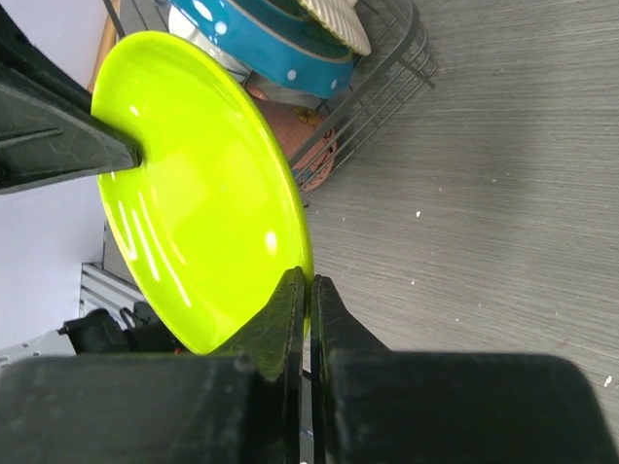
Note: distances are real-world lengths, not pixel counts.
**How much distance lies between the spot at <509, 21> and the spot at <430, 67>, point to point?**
About 0.068 m.

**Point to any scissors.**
The camera can't see the scissors from here.

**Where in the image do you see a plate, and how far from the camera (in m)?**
<194, 193>, 0.204 m

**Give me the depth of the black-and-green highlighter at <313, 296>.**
I can't answer that: there isn't a black-and-green highlighter in the photo.

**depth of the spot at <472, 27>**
About 0.341 m.

